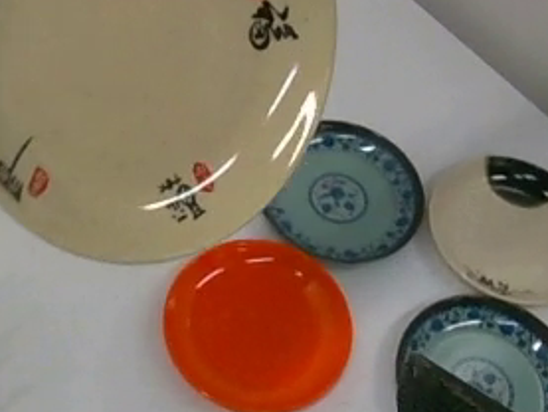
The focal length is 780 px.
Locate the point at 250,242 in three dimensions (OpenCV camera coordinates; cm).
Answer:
(-2.1, 3.1, 65.0)

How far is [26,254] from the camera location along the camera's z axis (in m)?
0.626

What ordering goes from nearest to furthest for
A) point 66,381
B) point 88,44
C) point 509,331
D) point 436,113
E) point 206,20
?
point 88,44 < point 206,20 < point 66,381 < point 509,331 < point 436,113

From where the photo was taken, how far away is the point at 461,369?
631mm

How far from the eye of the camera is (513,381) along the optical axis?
0.631 m

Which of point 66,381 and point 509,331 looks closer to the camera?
point 66,381

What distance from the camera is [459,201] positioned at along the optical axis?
72.0cm

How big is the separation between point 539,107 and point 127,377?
0.502 m

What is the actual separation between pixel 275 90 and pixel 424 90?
516 mm

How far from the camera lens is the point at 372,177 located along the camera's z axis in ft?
2.372

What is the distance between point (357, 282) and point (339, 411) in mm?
116

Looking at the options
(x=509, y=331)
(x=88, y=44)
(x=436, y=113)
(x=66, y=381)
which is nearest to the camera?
(x=88, y=44)

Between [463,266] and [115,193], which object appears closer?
[115,193]

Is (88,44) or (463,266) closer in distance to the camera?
(88,44)

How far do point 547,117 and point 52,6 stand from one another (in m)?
0.639

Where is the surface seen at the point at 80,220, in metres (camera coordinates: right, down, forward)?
(-0.067, 0.005, 0.265)

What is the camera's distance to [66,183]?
26.6 cm

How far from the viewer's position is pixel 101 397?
1.874ft

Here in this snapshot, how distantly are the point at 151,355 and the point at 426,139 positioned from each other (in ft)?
1.115

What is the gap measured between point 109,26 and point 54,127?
4.0 centimetres

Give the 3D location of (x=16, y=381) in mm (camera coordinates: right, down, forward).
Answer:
(-195, 133, 566)

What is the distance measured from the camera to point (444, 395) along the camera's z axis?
12.0 cm

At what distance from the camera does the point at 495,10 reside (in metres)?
0.822
